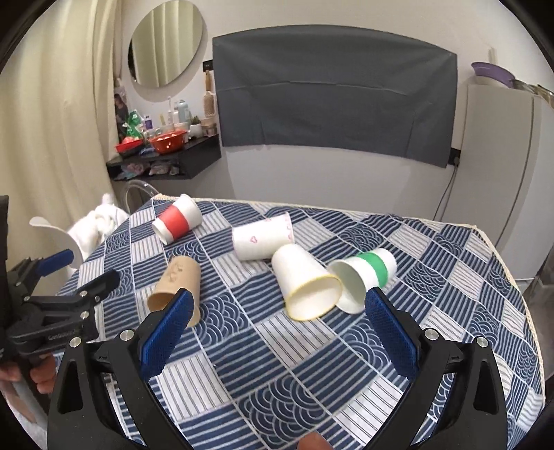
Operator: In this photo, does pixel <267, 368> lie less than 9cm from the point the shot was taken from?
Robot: No.
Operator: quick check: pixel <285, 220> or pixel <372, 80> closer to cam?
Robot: pixel <285, 220>
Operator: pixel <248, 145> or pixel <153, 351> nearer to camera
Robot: pixel <153, 351>
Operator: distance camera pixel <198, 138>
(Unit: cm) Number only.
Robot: 94.3
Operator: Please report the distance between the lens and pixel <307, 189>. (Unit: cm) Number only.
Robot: 106.6
